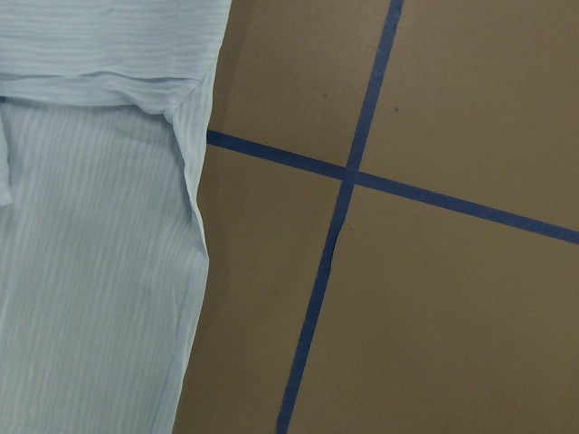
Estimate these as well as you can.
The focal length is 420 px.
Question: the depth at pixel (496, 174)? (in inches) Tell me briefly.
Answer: Along the camera's viewing axis, pixel (496, 174) is 12.7in out.

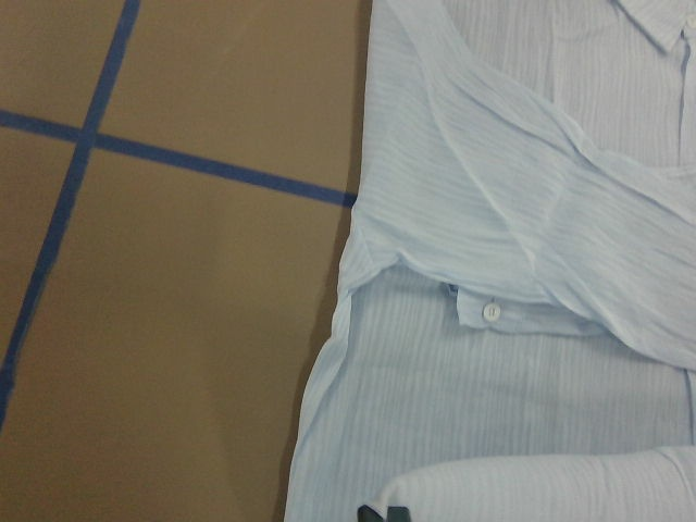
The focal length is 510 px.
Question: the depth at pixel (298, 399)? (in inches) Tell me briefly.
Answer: Along the camera's viewing axis, pixel (298, 399) is 11.6in out.

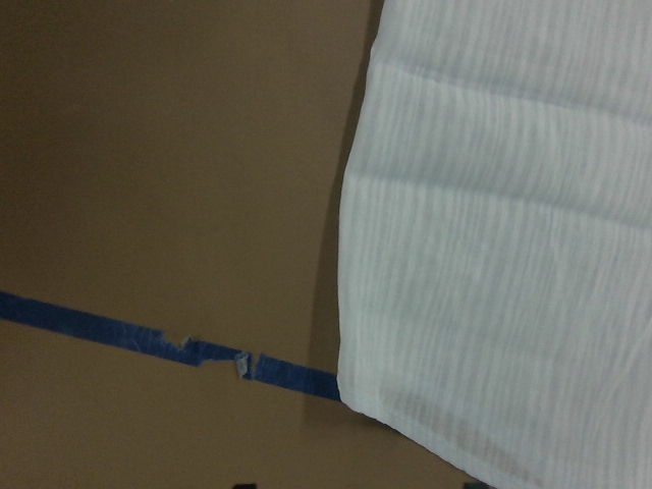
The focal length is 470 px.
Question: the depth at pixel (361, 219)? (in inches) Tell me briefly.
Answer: Along the camera's viewing axis, pixel (361, 219) is 7.2in out.

